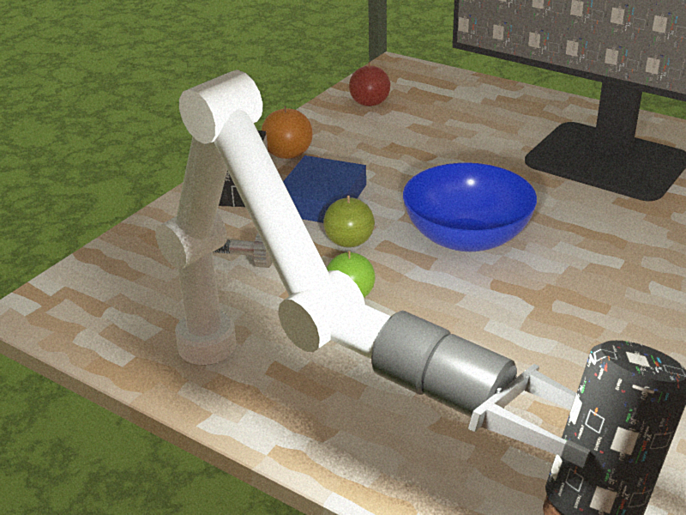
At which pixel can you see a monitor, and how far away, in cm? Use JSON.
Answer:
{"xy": [603, 53], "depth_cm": 136.8}

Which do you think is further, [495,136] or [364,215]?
[495,136]

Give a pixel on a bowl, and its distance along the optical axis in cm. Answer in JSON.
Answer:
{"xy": [469, 205], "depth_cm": 133.6}

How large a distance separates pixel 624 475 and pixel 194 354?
55.1 centimetres

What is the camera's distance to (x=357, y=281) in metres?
1.141

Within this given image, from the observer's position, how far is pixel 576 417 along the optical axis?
691 millimetres

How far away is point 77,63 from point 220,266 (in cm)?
267.0

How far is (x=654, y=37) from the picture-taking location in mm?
1310

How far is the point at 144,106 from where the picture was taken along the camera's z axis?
130.56 inches

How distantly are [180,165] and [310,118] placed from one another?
55.79 inches

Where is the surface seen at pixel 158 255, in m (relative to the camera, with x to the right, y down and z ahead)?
(-0.254, -0.003, 1.275)

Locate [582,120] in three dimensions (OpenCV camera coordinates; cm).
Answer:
(40.7, -23.2, 157.5)

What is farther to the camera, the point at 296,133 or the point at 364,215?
the point at 296,133

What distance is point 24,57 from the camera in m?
3.714

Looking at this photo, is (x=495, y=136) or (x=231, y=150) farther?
(x=495, y=136)

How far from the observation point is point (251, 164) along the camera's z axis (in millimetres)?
838

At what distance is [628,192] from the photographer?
136.2cm

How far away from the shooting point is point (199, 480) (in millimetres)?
1869

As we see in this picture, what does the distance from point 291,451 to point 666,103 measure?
2.645 m
